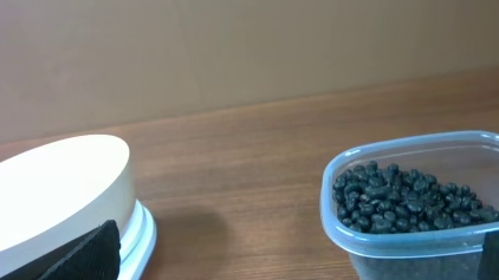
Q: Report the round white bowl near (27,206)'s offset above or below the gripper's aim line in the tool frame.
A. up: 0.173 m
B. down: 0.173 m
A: B
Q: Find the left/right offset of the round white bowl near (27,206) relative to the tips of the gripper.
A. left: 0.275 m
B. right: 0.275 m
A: A
